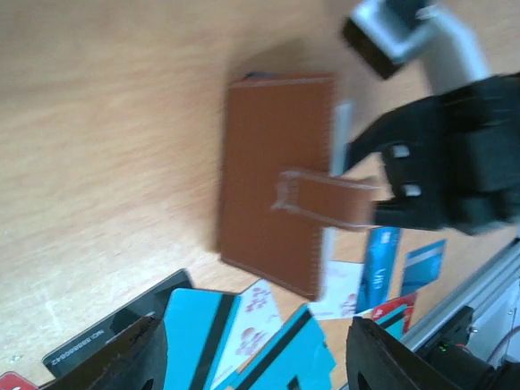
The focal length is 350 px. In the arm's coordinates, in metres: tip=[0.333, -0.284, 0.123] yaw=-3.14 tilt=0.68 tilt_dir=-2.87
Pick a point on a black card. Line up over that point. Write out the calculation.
Black card: pixel (61, 361)
Going straight down, the gripper lands at: (124, 228)
Gap right in the image: about -0.038 m
Gap up in the image: about -0.067 m
Image right, in the arm's axes = (cos(yaw), sin(yaw)) = (cos(-3.14), sin(-3.14)) = (-1.000, -0.002)
Image up, in the arm's axes = (-sin(yaw), cos(yaw)) = (0.002, -1.000)
Move = gap right * image right + gap up * image up = -0.038 * (-1.000, -0.002) + (-0.067) * (0.002, -1.000) = (0.038, 0.067) m
Target = tip + move = (0.333, -0.284) + (0.038, 0.067) = (0.371, -0.217) m
Distance to move = sqrt(0.038^2 + 0.067^2) = 0.077 m
Lined up before the move (within 0.02 m)? 0.077 >= 0.02, so no
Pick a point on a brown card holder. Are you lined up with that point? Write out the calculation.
Brown card holder: pixel (284, 200)
Going straight down, the gripper lands at: (124, 228)
Gap right in the image: about 0.063 m
Gap up in the image: about 0.015 m
Image right, in the arm's axes = (cos(yaw), sin(yaw)) = (cos(-3.14), sin(-3.14)) = (-1.000, -0.002)
Image up, in the arm's axes = (-sin(yaw), cos(yaw)) = (0.002, -1.000)
Move = gap right * image right + gap up * image up = 0.063 * (-1.000, -0.002) + 0.015 * (0.002, -1.000) = (-0.063, -0.015) m
Target = tip + move = (0.333, -0.284) + (-0.063, -0.015) = (0.270, -0.299) m
Distance to move = sqrt((-0.063)^2 + (-0.015)^2) = 0.065 m
Lined up (within 0.02 m)? 0.065 >= 0.02, so no
